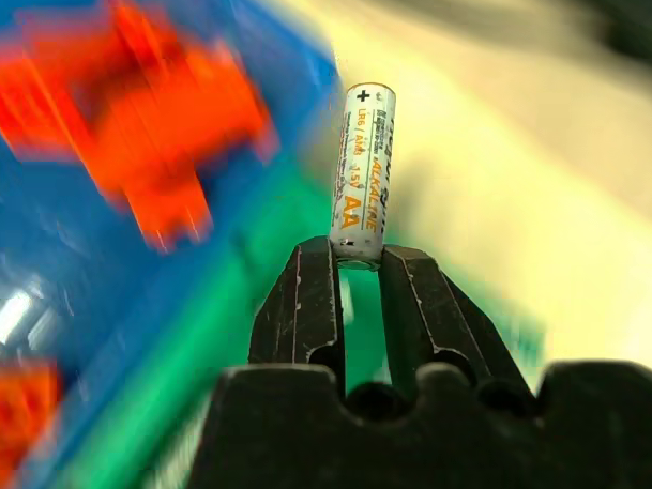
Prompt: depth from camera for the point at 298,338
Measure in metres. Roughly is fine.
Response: 0.06 metres

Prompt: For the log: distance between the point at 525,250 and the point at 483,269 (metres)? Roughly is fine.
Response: 0.03 metres

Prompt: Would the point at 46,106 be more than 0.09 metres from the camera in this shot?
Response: yes

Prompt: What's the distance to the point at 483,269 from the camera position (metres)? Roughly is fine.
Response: 0.22 metres

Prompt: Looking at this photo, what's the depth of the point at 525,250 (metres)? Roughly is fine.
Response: 0.23 metres

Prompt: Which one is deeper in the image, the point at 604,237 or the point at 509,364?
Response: the point at 604,237

